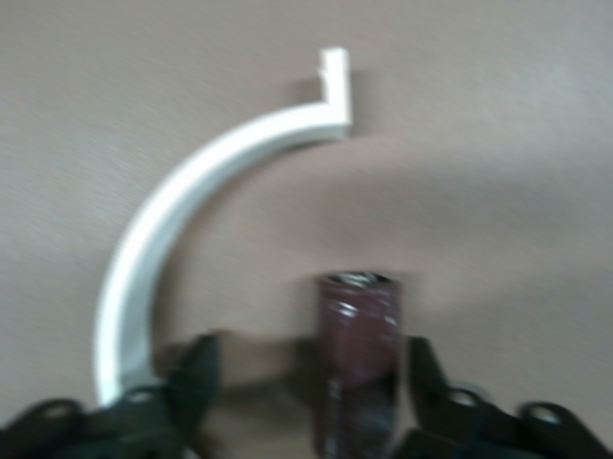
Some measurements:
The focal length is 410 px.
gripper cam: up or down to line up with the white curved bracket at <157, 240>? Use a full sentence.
To line up on the white curved bracket at <157, 240>, the camera view shows the gripper should go up.

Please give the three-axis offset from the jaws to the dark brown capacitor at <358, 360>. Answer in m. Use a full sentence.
Along the gripper's own axes, the dark brown capacitor at <358, 360> is offset from the fingertips by 0.017 m right, 0.017 m up and 0.032 m back.

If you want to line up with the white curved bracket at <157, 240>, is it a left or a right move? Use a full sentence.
For alignment with the white curved bracket at <157, 240>, the direction of travel is left.

